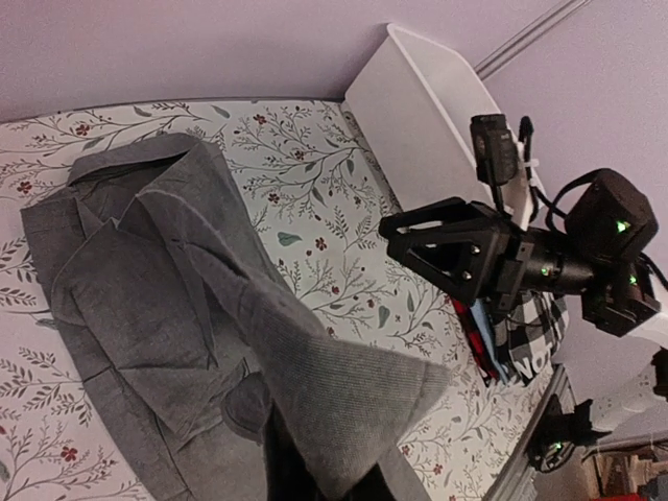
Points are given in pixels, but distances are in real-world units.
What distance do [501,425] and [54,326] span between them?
653mm

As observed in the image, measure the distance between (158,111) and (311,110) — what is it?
24.5 centimetres

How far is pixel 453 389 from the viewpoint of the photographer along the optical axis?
0.483 metres

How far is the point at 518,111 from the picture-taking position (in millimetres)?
701

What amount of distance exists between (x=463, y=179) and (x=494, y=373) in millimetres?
326

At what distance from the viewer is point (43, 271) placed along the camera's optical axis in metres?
0.237

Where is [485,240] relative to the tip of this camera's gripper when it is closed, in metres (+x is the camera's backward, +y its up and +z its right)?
(-0.141, 0.056, 0.109)

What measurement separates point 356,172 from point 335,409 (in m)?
0.491

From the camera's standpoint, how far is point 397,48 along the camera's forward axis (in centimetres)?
44.5

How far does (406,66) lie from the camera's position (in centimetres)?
44.4

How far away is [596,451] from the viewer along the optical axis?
2.191 feet

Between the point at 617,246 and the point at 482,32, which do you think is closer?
the point at 617,246

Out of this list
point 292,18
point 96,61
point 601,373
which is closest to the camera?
point 96,61

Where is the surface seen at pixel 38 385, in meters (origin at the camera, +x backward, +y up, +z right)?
(-0.210, -0.116, -0.243)

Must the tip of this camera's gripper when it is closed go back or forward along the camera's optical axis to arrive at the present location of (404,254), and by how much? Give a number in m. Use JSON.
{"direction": "forward", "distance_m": 0.161}

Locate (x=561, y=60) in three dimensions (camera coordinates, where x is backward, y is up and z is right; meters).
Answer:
(-0.588, 0.404, 0.499)

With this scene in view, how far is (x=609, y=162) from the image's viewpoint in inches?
22.70

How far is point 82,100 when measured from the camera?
319mm

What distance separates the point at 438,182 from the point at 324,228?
16.8cm

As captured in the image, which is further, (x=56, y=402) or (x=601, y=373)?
(x=601, y=373)

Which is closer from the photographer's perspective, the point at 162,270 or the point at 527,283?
the point at 527,283

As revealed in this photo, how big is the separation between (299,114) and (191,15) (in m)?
0.239

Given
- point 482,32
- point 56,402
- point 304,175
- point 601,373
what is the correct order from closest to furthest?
point 56,402 < point 304,175 < point 482,32 < point 601,373

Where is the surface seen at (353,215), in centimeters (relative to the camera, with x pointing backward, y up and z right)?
(-49.6, 4.3, 3.1)

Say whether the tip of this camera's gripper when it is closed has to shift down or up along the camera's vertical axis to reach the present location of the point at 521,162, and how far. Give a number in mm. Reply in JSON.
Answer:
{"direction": "up", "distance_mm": 114}

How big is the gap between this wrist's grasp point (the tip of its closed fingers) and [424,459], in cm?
40.7

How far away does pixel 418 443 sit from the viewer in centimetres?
40.8
